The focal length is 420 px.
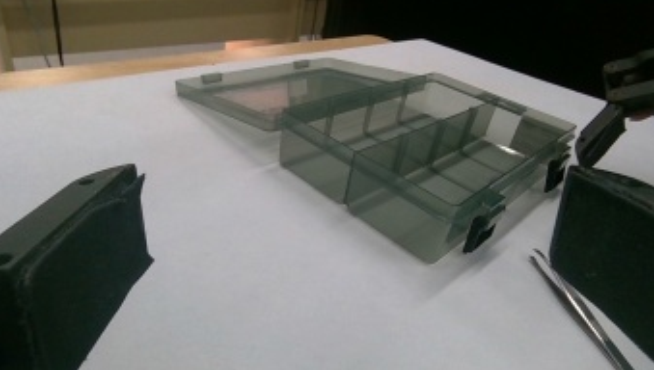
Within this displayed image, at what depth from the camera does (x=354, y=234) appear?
0.794ft

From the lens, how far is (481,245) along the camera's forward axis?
0.830 feet

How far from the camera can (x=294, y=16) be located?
182.7cm

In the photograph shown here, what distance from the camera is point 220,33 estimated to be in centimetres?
165.7

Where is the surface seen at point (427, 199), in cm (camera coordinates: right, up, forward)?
(5.0, -0.7, 21.3)

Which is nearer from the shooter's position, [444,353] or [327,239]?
[444,353]

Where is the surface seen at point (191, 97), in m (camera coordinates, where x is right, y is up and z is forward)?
(-0.116, 0.075, 0.350)

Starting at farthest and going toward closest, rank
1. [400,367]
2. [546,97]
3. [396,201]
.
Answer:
[546,97] > [396,201] > [400,367]

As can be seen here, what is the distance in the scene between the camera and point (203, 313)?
0.591 ft

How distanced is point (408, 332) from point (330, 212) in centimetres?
8.8

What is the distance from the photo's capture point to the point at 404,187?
0.721 ft

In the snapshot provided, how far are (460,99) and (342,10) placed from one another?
91.2 cm

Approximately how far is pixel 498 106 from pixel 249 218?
0.245m

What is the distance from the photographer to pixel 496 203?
0.763ft

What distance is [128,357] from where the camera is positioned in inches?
6.19

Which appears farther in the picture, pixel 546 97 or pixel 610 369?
pixel 546 97

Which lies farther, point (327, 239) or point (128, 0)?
point (128, 0)

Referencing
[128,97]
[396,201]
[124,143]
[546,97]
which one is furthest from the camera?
[546,97]

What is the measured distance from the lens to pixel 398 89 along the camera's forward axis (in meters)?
0.366

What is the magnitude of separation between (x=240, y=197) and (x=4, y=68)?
1.473 m

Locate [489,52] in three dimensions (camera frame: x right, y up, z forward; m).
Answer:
(0.328, 0.269, 0.860)

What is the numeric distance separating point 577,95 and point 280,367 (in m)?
0.532

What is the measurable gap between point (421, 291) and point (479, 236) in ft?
0.163
